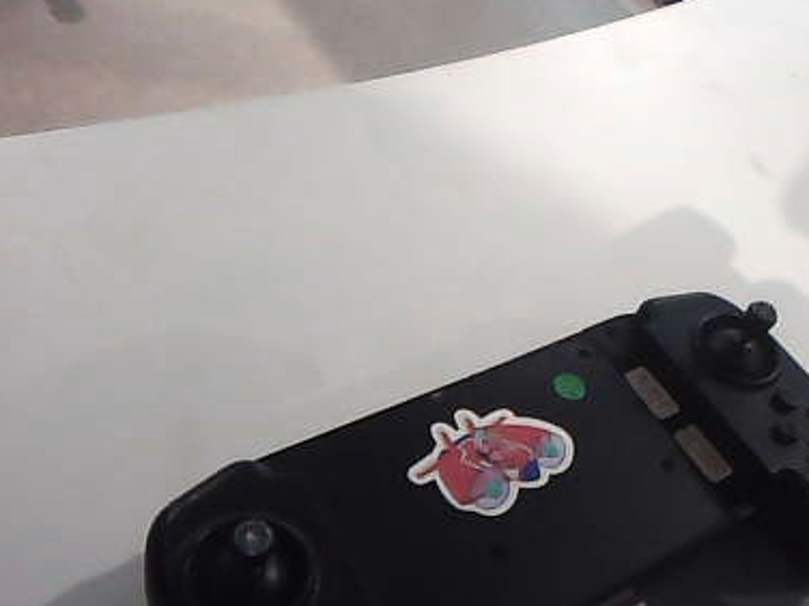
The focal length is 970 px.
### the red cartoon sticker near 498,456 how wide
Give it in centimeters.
4

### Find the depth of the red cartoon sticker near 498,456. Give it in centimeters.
29

